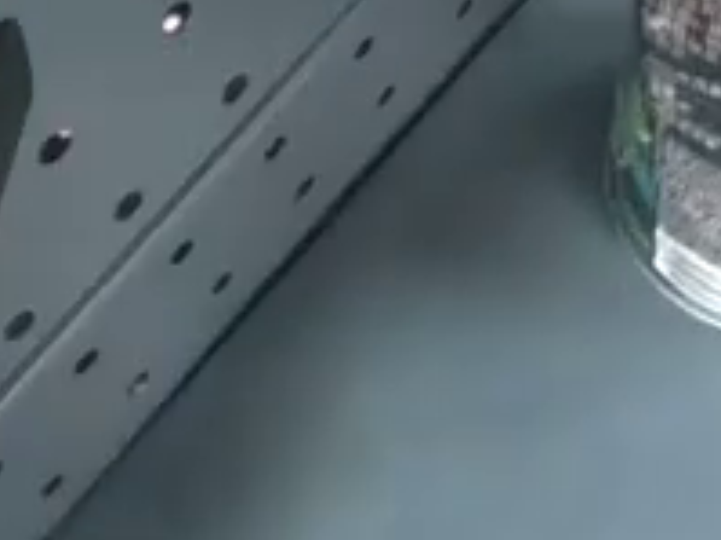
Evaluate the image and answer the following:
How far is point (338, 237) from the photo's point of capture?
0.835 ft

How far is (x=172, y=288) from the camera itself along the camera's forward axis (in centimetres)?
22.2

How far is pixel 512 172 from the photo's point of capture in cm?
25.1

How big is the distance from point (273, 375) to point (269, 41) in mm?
81

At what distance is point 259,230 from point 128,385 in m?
0.04

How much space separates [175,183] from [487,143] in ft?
0.27

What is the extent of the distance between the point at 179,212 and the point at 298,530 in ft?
0.23

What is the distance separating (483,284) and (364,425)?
37 mm

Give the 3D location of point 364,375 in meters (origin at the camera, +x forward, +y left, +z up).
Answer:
(0.245, -0.001, -0.021)

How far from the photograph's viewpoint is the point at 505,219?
0.25 meters

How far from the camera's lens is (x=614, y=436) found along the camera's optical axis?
0.23m

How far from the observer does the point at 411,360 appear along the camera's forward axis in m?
0.24

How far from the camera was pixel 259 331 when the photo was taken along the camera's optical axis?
25.2 centimetres

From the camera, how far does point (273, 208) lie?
233 millimetres

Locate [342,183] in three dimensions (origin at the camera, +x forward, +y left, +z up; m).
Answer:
(0.251, 0.003, 0.018)

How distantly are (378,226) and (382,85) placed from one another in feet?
0.11

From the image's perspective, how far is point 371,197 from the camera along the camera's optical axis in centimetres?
25.6

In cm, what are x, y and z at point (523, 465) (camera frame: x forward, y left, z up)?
(23.4, -3.2, -3.8)
